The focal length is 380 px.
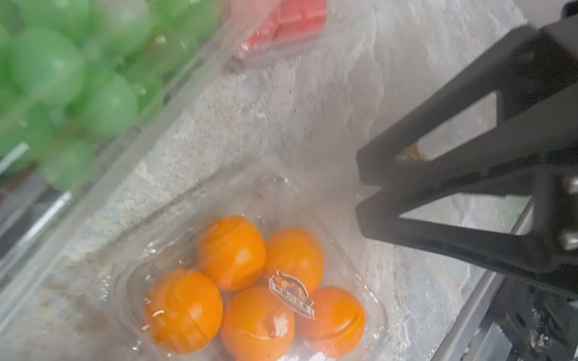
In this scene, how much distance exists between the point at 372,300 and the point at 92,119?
172mm

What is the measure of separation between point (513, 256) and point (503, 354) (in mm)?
154

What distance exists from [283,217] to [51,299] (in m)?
0.114

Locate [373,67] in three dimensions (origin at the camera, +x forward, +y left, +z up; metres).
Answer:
(0.299, -0.063, 0.078)

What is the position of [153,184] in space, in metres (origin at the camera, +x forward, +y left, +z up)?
(0.179, 0.065, -0.003)

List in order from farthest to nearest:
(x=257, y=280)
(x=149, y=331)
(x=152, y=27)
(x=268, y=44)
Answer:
1. (x=268, y=44)
2. (x=257, y=280)
3. (x=149, y=331)
4. (x=152, y=27)

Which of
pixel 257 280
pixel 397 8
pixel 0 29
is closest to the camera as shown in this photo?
pixel 0 29

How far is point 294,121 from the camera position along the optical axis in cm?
23.5

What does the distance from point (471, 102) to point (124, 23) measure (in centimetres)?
13.4

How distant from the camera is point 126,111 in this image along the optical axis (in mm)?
117

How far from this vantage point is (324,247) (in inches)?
8.36

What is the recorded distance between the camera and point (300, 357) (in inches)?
7.13

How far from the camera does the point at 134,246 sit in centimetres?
16.4

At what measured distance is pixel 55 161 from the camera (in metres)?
0.112

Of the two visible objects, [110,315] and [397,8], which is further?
[397,8]

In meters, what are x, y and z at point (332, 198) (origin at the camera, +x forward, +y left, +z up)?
(0.229, -0.025, -0.012)

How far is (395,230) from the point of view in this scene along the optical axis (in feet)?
0.519

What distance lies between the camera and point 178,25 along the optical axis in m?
0.131

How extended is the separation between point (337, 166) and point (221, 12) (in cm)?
11.9

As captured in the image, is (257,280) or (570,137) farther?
(257,280)

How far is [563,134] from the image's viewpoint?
0.114 metres

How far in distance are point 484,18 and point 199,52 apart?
1.279ft
